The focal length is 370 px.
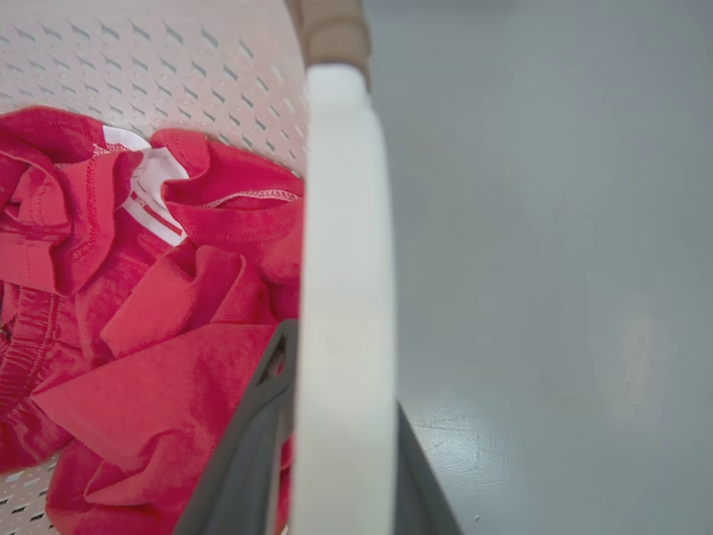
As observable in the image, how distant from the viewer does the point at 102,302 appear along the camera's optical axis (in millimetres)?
162

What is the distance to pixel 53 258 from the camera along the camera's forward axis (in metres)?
0.155

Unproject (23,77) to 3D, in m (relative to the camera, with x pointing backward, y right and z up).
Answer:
(-0.123, -0.123, 0.071)

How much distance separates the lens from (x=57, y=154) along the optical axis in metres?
0.160

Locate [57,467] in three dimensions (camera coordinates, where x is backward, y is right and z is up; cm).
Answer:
(-13.9, -13.3, -8.9)

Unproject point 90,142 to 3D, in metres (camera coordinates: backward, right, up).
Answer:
(-0.159, -0.123, 0.059)

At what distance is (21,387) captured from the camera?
6.14 inches

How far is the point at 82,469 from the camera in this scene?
13.7 cm

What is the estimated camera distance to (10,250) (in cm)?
15.4

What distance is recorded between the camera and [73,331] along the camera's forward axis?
16.4 cm

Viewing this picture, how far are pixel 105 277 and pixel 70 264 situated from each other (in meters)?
0.017

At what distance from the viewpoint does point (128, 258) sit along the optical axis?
169 millimetres

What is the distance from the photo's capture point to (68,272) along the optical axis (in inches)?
6.33
